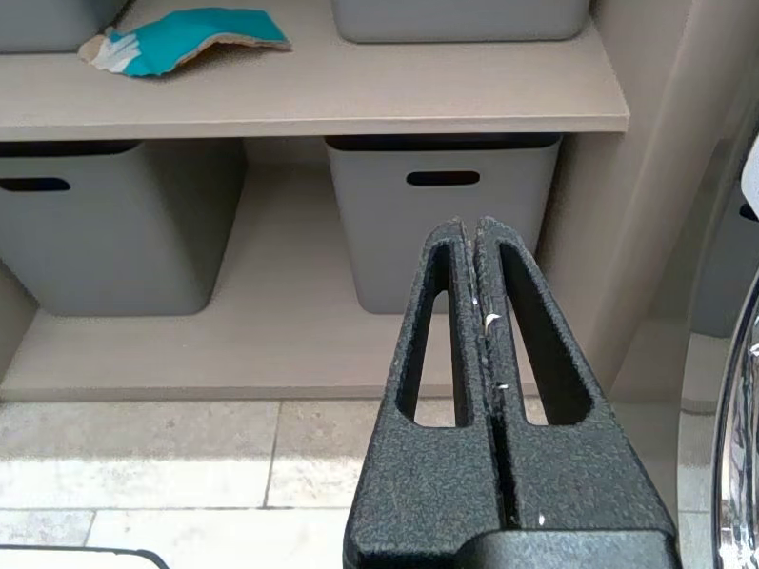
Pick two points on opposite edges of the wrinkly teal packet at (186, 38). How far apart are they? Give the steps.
Physical size ≈ 17.8 cm
Edges: (83, 59), (273, 22)
Size in pixels = sqrt((273 - 83)^2 + (59 - 22)^2) = 194 px
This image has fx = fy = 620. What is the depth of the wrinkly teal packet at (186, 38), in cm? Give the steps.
Distance = focal length * physical size / size in pixels = 620 * 17.8 / 194 = 56.9 cm
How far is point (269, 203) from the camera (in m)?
1.021
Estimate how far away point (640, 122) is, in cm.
46.7
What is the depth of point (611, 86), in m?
0.518
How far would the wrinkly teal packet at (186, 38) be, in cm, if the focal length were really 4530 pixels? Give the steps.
Distance = focal length * physical size / size in pixels = 4530 * 17.8 / 194 = 415.6 cm
